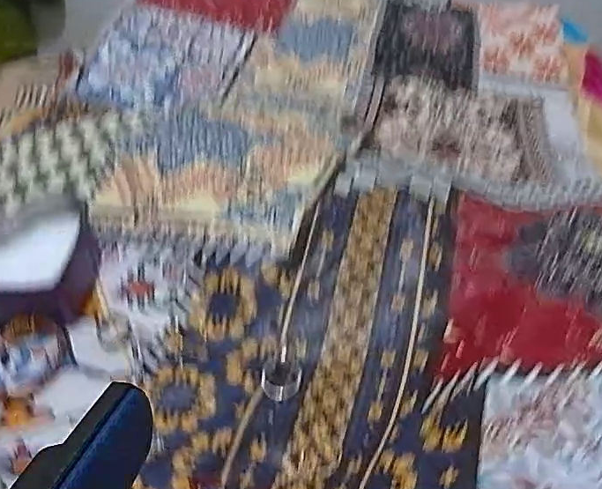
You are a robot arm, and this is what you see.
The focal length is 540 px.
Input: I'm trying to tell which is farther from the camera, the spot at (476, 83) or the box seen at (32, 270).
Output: It would be the spot at (476, 83).
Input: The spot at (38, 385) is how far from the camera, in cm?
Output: 27.3 centimeters.
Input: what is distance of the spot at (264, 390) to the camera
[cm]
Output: Its depth is about 27.3 centimeters.
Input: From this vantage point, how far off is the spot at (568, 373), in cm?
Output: Roughly 21.7 centimeters from the viewpoint.
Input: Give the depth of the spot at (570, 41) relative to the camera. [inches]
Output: 27.5 inches, roughly.
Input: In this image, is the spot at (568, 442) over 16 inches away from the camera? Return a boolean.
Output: false
